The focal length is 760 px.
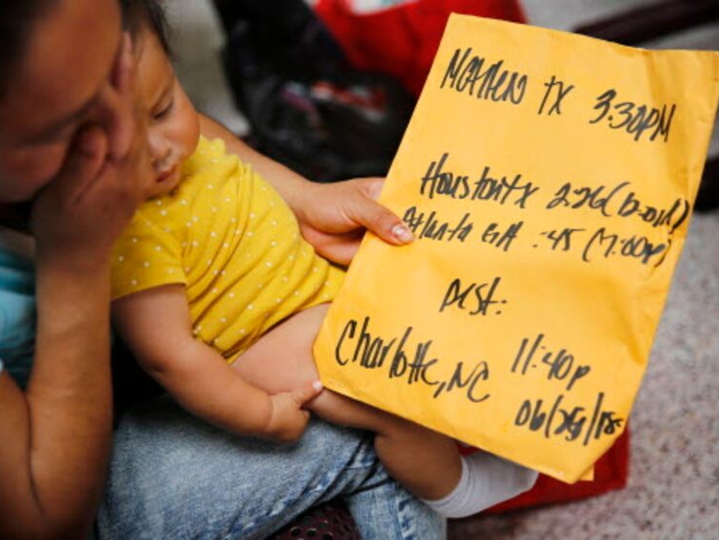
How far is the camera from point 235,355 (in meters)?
0.74

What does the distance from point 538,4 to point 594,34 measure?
28 centimetres

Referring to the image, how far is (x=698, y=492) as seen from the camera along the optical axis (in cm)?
99

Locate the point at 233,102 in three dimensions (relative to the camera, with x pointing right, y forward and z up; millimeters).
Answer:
(-274, 1660, 362)

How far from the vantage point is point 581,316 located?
2.05 ft

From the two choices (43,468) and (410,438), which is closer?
(43,468)

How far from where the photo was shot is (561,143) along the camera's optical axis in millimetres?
661

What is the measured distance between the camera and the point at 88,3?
49 cm

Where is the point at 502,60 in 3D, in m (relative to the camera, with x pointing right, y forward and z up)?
(0.13, 0.69, 0.19)

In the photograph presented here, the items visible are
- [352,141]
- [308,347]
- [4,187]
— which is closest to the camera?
[4,187]

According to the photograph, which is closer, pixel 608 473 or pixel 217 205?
pixel 217 205

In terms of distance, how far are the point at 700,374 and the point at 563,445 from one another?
0.59 metres

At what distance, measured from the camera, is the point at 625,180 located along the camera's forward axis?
2.09 feet

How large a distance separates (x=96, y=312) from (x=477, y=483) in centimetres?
42

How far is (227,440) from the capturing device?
0.70m

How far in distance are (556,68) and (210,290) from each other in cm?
37

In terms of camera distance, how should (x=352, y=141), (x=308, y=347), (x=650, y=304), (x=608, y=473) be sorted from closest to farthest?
(x=650, y=304)
(x=308, y=347)
(x=608, y=473)
(x=352, y=141)

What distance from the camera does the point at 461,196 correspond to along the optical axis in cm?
68

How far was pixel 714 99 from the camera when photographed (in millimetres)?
619

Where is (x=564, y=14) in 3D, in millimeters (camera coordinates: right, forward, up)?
(451, 1682, 561)

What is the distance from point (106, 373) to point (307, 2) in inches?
39.5

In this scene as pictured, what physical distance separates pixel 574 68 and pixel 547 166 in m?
0.09
